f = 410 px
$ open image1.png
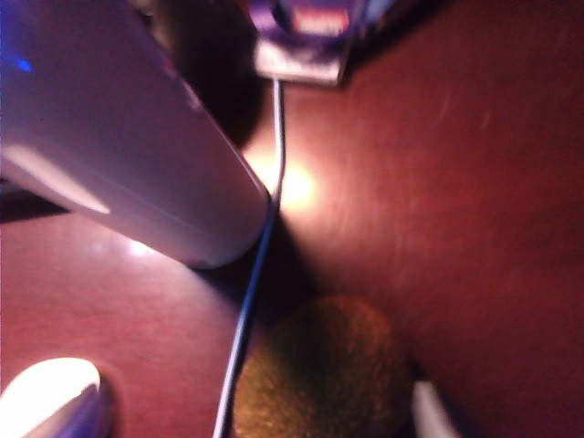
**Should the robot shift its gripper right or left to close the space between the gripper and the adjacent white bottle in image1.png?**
left

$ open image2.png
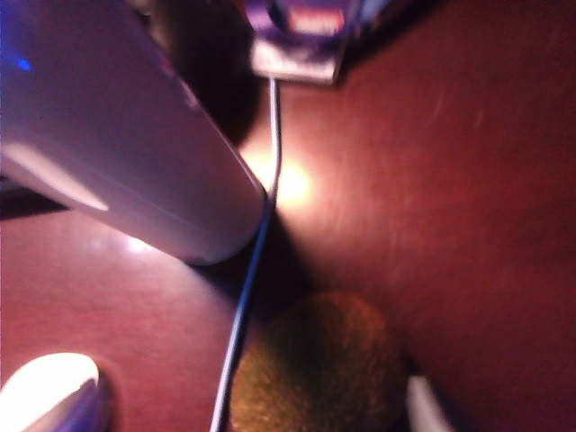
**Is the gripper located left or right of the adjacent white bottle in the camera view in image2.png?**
right

